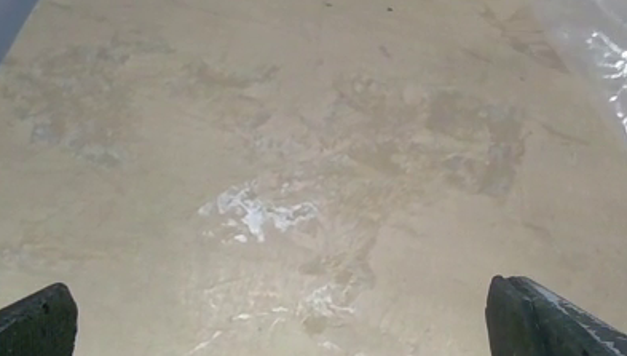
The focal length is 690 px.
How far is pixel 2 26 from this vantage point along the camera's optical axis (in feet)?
1.78

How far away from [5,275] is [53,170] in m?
0.08

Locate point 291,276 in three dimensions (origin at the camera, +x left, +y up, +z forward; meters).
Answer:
(0.014, -0.063, 0.437)

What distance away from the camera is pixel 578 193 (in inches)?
18.30

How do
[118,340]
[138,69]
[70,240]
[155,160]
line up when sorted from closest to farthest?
1. [118,340]
2. [70,240]
3. [155,160]
4. [138,69]

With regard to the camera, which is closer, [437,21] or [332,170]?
[332,170]

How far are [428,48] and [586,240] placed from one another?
0.19m

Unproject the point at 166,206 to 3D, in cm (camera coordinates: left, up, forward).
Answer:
(9.8, -1.9, 46.2)

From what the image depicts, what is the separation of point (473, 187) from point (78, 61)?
0.31 meters

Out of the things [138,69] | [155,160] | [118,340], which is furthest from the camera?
[138,69]

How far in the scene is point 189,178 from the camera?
0.47 m

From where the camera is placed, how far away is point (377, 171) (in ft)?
1.56

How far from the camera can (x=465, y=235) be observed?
0.45 meters

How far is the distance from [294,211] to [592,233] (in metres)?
0.20

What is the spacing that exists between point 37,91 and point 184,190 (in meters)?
0.14

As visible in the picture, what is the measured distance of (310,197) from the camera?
465 millimetres

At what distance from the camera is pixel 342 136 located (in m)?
0.49

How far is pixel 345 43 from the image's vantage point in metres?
0.53

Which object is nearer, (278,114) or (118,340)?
(118,340)

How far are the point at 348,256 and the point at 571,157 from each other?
176 millimetres

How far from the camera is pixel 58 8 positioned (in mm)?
551

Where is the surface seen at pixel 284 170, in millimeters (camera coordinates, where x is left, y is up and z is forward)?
(19, 6, 475)

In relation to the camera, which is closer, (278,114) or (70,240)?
(70,240)
